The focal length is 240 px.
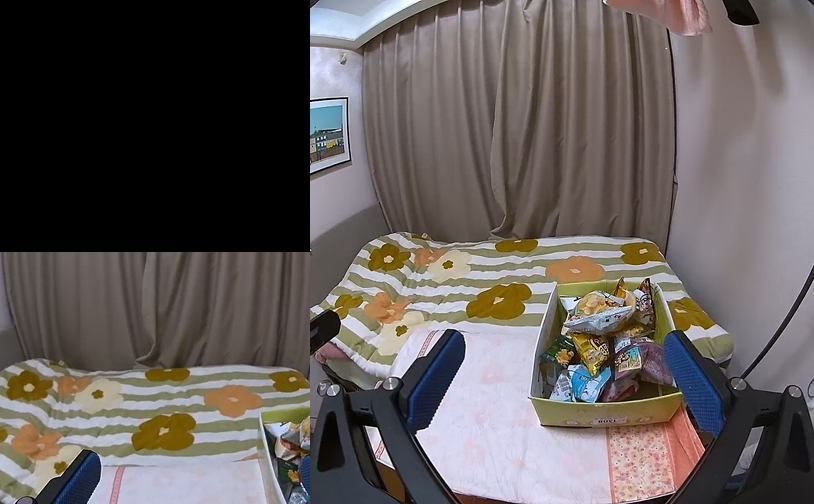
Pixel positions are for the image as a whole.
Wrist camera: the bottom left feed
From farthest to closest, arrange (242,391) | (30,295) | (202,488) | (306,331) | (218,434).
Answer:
(30,295) > (306,331) > (242,391) > (218,434) > (202,488)

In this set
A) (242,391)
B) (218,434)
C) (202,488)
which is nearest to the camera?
(202,488)

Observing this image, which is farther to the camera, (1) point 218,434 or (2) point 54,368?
(2) point 54,368

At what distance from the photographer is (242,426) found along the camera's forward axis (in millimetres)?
952

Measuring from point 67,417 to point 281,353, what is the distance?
4.703 ft

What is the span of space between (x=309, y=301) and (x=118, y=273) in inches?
48.67

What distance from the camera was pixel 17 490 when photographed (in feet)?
2.25

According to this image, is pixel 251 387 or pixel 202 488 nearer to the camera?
pixel 202 488

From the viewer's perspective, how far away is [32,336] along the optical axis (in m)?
1.61

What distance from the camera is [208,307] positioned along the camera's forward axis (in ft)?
4.81

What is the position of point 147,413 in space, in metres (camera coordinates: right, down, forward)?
(-0.035, 0.166, 1.113)

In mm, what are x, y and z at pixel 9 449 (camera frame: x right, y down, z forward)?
(-601, 272, 804)

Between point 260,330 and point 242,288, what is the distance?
0.32 m

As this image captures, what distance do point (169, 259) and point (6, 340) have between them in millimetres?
1202

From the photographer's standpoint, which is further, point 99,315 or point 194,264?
point 99,315

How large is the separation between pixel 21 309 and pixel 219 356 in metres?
1.47

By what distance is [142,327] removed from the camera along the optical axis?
1545mm

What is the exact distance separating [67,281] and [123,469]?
135.6cm

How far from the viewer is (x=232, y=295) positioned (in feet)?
4.54

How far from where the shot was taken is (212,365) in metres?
1.59

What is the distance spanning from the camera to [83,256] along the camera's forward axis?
135.3 centimetres

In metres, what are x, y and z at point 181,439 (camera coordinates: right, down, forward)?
(0.101, 0.245, 0.925)

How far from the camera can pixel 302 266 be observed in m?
1.19
